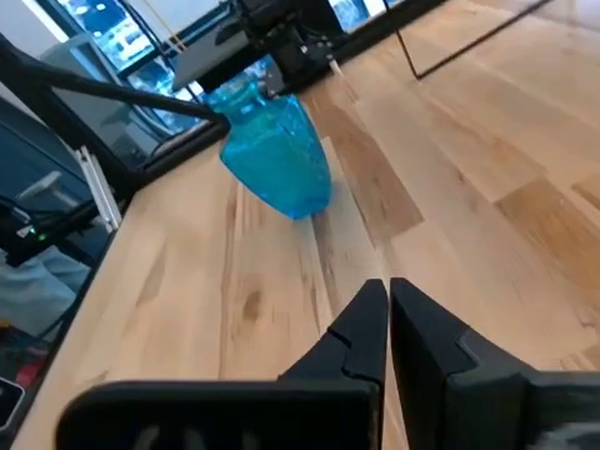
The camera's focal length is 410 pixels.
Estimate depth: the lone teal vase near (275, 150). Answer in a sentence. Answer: From the lens, the lone teal vase near (275, 150) is about 336 mm away.
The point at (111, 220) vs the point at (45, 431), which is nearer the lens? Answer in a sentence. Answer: Of the point at (111, 220) and the point at (45, 431), the camera is closer to the point at (45, 431).
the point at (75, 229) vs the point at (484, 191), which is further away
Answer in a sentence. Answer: Of the point at (75, 229) and the point at (484, 191), the one sitting further away is the point at (75, 229).
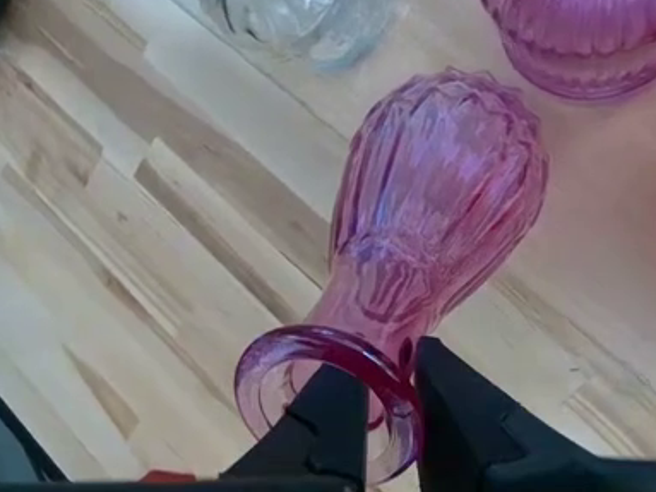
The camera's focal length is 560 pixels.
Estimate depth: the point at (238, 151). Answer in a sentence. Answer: From the lens, the point at (238, 151) is about 436 mm away.
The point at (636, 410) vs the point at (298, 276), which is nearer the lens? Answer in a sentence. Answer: Of the point at (636, 410) and the point at (298, 276), the camera is closer to the point at (636, 410).
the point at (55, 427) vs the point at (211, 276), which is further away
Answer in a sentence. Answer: Of the point at (55, 427) and the point at (211, 276), the one sitting further away is the point at (55, 427).
